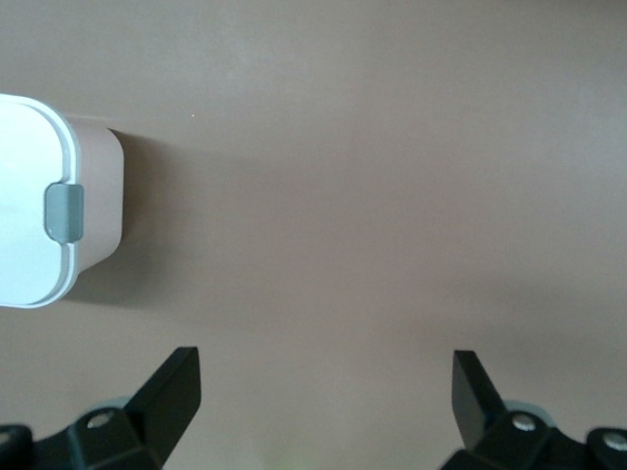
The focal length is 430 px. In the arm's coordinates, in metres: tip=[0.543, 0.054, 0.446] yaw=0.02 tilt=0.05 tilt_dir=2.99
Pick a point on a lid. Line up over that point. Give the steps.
Lid: pixel (40, 191)
Spot straight below the gripper: (365, 213)
Gap right in the image ≈ -0.343 m
Gap up in the image ≈ 0.046 m
Image right, in the arm's axes = (cos(yaw), sin(yaw)) = (cos(0.02), sin(0.02)) = (1.000, 0.020)
Image up, in the arm's axes = (-sin(yaw), cos(yaw)) = (-0.020, 1.000)
Move = gap right × image right + gap up × image up = -0.343 × (1.000, 0.020) + 0.046 × (-0.020, 1.000) = (-0.344, 0.039) m
Target = tip + move = (0.543, 0.054) + (-0.344, 0.039) = (0.199, 0.093) m
Distance to move = √((-0.344)² + 0.039²) = 0.346 m
Lined up before the move (within 0.02 m)? 0.346 ≥ 0.02, so no
